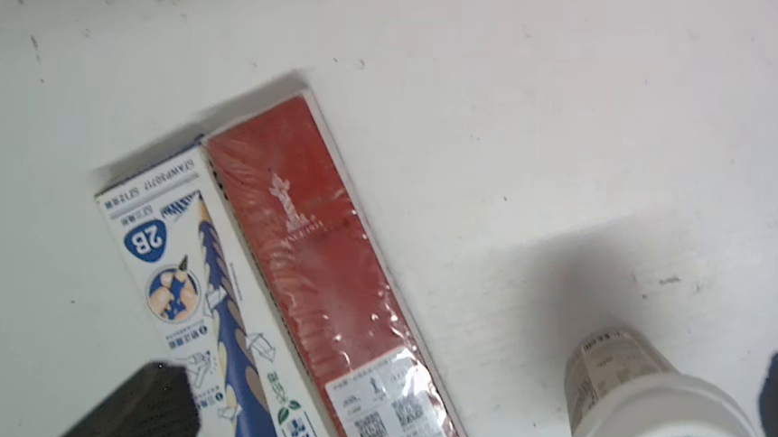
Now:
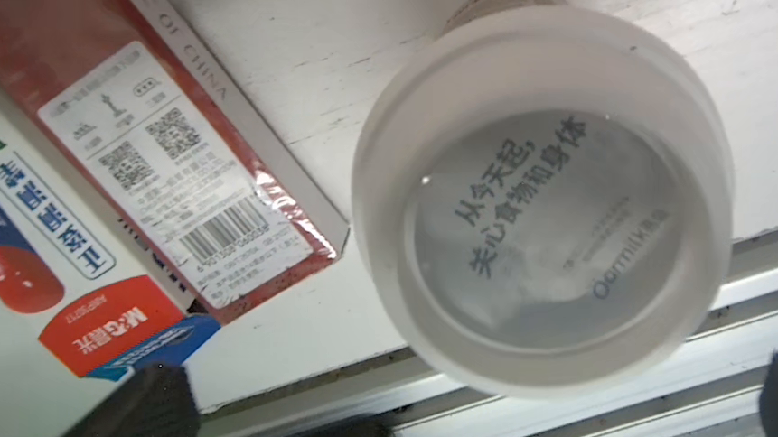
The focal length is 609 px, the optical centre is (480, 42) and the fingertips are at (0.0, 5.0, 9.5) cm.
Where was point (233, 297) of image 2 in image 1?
out of view
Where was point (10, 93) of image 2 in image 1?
[313, 372]
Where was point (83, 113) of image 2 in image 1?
[355, 389]
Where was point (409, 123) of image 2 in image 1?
out of view
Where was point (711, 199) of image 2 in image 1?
out of view
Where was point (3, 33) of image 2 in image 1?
[324, 334]
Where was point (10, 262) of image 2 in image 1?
out of view
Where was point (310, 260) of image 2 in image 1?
out of view
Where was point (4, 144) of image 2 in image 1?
[299, 406]
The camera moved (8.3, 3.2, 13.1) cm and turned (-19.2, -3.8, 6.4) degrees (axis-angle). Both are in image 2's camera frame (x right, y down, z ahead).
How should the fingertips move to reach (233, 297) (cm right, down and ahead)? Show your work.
Same point in image 1: out of view, so can't triangulate
Estimated depth ≈ 18.4 cm
Right of the camera ≈ -7.5 cm
Down from the camera ≈ 7.2 cm
From the fingertips = (right, down, depth) − fingertips = (-7.5, 7.2, 18.4) − (0.0, 5.0, 9.5) = (-7.5, 2.2, 8.9) cm
Between the fingers? no
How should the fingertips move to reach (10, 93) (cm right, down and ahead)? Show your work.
Same point in image 1: (313, 372)
Lens distortion: small
With the camera's turn undone = (313, 372) rotated by (19.2, 3.8, -6.4) degrees = (394, 151)
Disparity in x = 394 − 10 = 384 px
Pixels from centre = 394 − 480 = -86 px
Depth = (focal length × move right − pixels from centre × move ahead) / disparity = (609 × 8.3 − (-86) × 13.1) / 384 = (5054.7 − (-1126.6)) / 384 = 6181.3 / 384 = 16.1 cm
Right of the camera = (x − centre x) × depth / focal length = (10 − 480) × 16.1 / 609 = -12.4 cm
Down from the camera = (y − centre y) × depth / focal length = (93 − 42) × 16.1 / 609 = 1.3 cm
From the fingertips = (right, down, depth) − fingertips = (-12.4, 1.3, 16.1) − (0.0, 5.0, 9.5) = (-12.4, -3.7, 6.6) cm
Between the fingers? no
